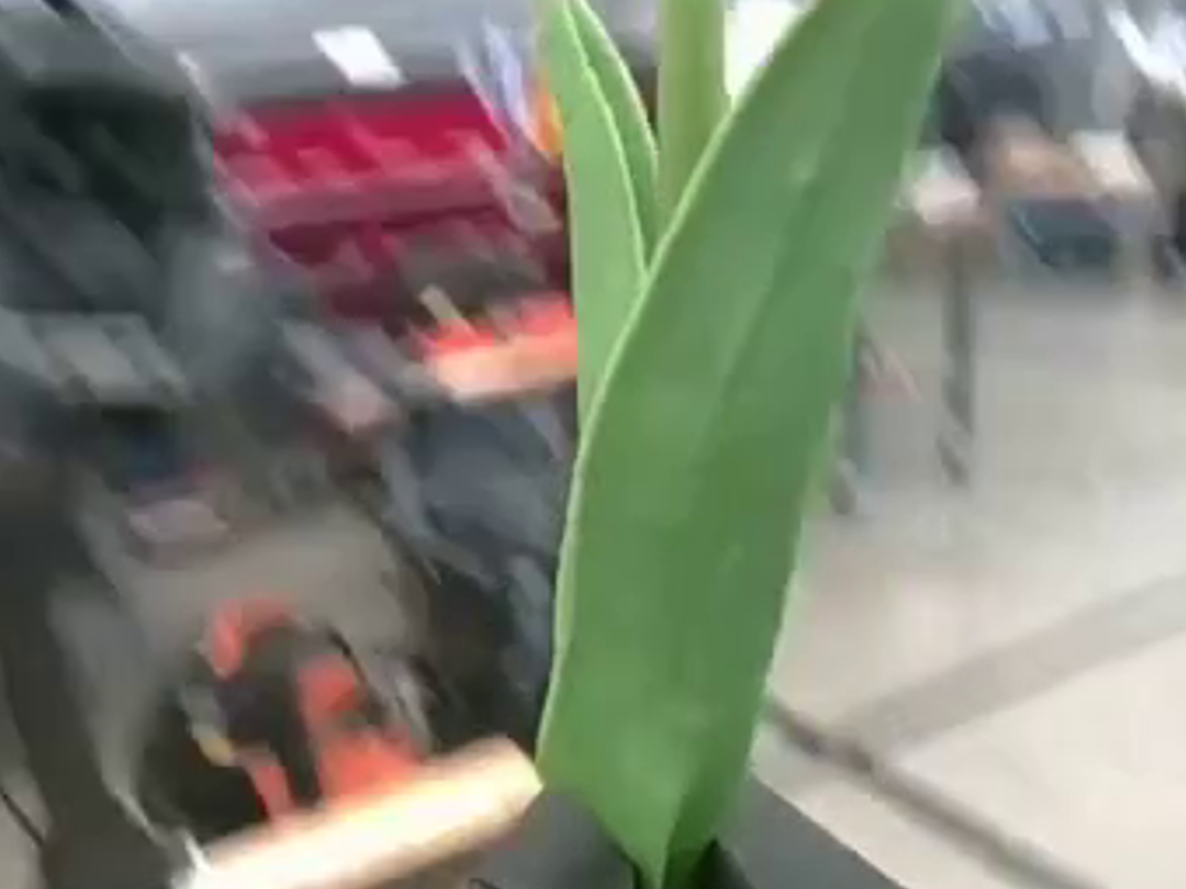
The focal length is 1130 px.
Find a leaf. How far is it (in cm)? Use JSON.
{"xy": [732, 358], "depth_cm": 7.8}
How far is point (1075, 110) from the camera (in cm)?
552.7
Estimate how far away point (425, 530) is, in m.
2.837
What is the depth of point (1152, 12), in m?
5.390
